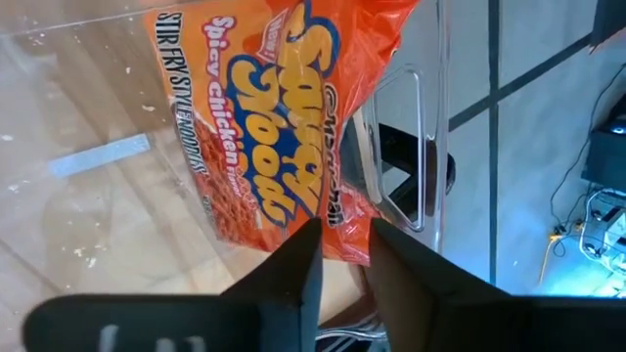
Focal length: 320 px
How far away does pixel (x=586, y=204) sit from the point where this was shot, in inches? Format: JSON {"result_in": 108.7}
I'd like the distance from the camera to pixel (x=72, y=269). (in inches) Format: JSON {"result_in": 6.6}
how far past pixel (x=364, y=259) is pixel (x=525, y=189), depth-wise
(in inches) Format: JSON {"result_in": 77.4}
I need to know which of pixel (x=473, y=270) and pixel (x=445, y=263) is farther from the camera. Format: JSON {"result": "pixel (x=473, y=270)"}
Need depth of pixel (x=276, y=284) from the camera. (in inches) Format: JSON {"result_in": 2.4}
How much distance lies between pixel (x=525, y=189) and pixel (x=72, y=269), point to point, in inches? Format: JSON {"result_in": 96.5}
